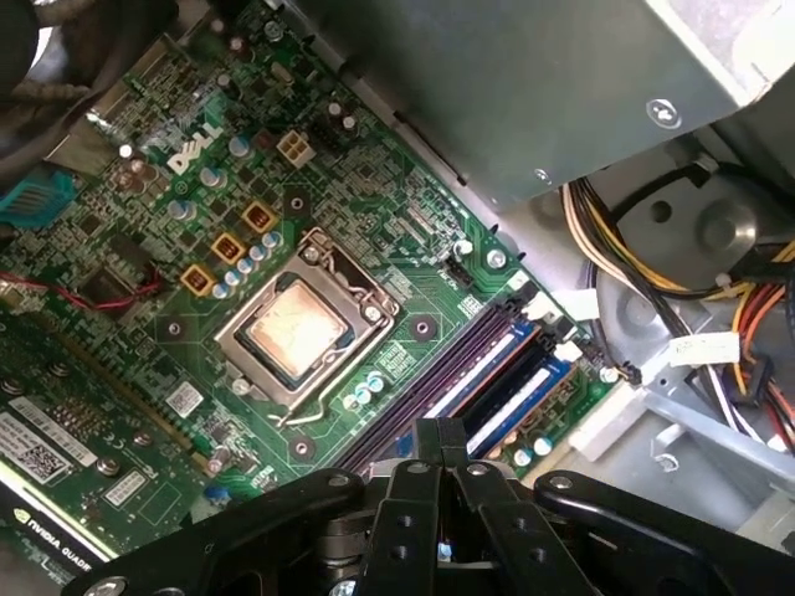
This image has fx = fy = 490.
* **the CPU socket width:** 2.7 in
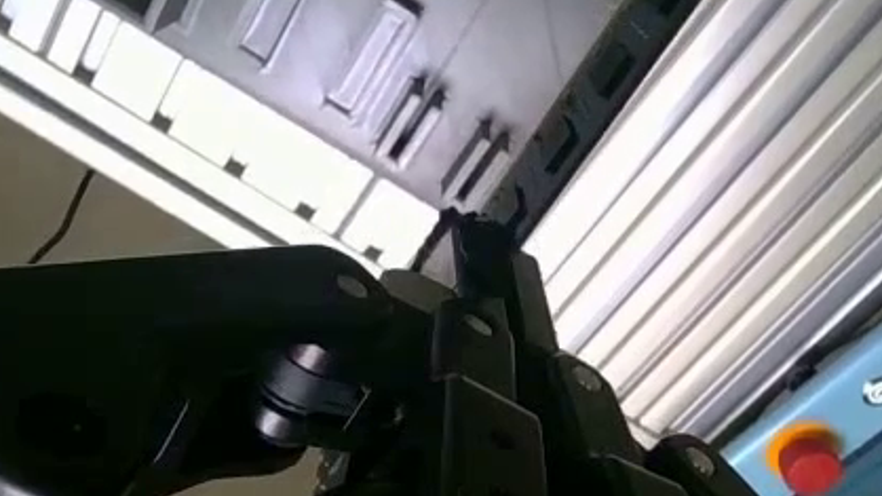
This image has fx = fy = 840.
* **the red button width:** 1.1 in
